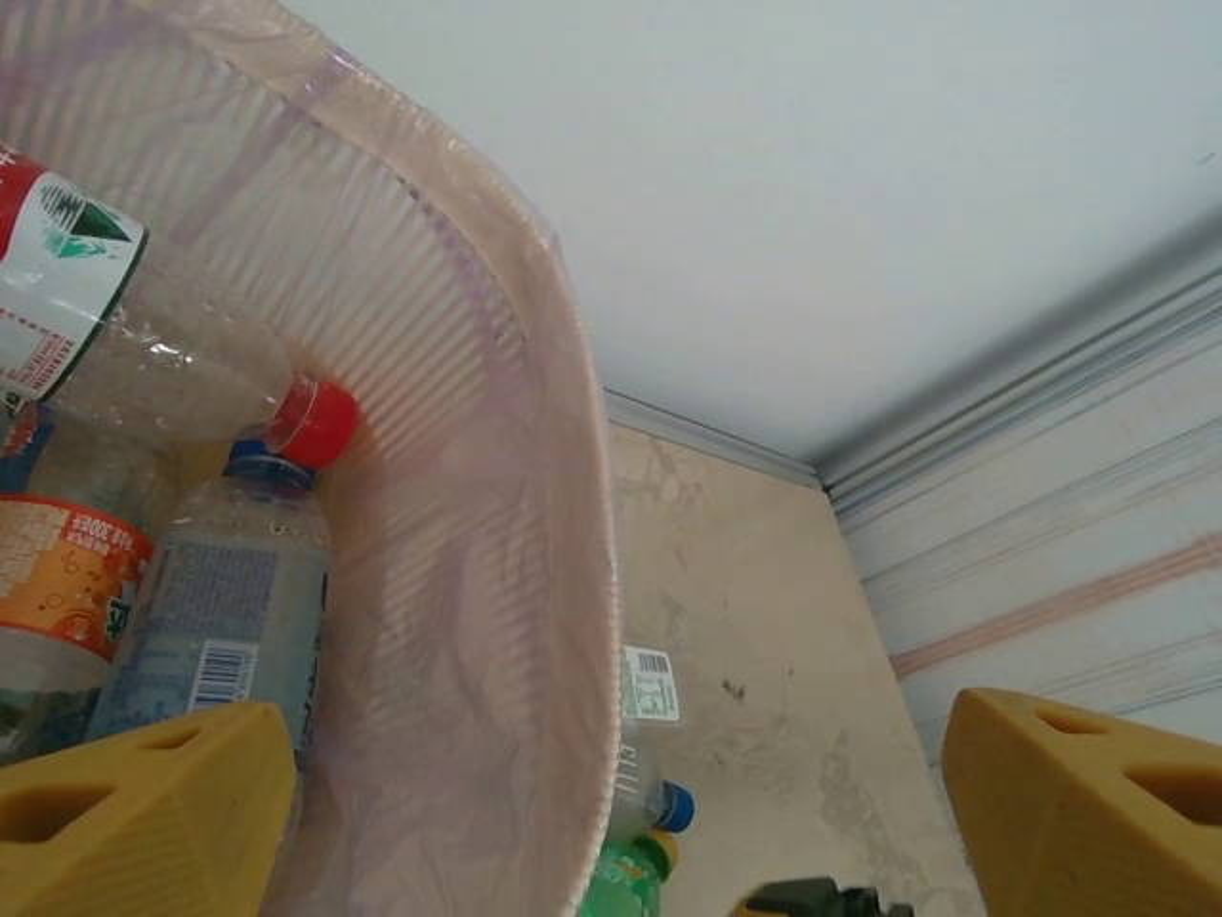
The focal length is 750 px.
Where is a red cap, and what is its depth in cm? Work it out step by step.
Position in the image: (316, 421)
Edges: (294, 462), (335, 385)
Apparent size = √((335 − 294)² + (462 − 385)²) = 87 px
Actual size ≈ 3.2 cm
Distance from the camera = focal length × actual size / apparent size = 750 × 3.2 / 87 = 27.6 cm
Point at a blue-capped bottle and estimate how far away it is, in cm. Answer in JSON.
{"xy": [226, 629], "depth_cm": 22.0}
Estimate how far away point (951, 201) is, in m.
0.716
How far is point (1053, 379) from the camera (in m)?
0.887
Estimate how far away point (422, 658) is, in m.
0.222
